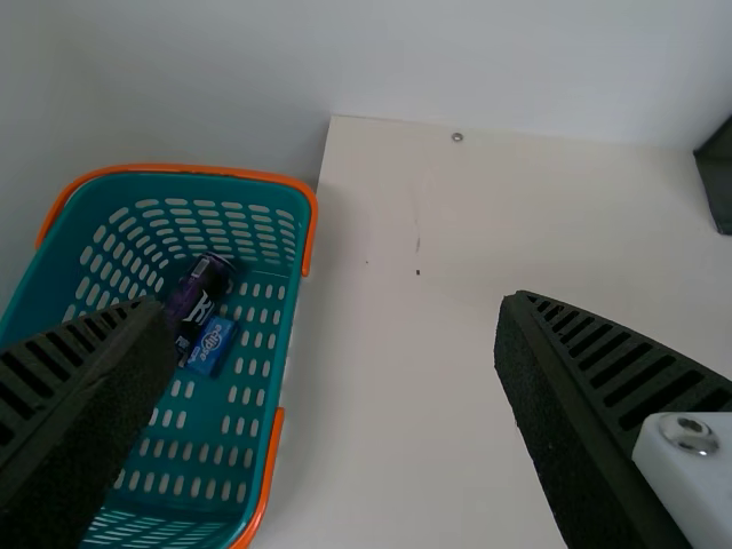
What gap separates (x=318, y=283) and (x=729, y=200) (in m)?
0.485

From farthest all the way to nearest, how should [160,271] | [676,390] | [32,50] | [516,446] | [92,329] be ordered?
[160,271] → [32,50] → [516,446] → [92,329] → [676,390]

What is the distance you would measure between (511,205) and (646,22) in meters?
0.222

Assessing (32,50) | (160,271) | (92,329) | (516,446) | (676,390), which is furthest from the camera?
(160,271)

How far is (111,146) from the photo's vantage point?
63.1 centimetres

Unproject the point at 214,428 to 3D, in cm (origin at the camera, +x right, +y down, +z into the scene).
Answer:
(-18.6, 19.7, 54.4)

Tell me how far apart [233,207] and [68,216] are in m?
0.170

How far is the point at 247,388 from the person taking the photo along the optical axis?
0.568 m

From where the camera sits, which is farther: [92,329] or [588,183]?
[588,183]

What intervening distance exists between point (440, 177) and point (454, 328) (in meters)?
0.195

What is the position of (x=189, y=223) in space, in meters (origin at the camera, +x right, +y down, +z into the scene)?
(-0.226, -0.056, 0.569)

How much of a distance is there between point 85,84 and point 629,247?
2.296 feet

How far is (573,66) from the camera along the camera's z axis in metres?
0.493

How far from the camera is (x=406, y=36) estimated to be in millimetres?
481

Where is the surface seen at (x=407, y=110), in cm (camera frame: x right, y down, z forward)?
(5.3, -20.1, 57.0)

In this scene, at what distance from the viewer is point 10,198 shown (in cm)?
49.5

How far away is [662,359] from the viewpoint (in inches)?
3.19

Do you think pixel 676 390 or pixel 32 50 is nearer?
pixel 676 390

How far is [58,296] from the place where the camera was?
0.444m

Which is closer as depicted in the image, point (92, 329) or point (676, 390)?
point (676, 390)

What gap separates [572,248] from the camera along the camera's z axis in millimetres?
509

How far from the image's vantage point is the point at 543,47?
477 mm

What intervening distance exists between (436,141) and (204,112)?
0.317 metres
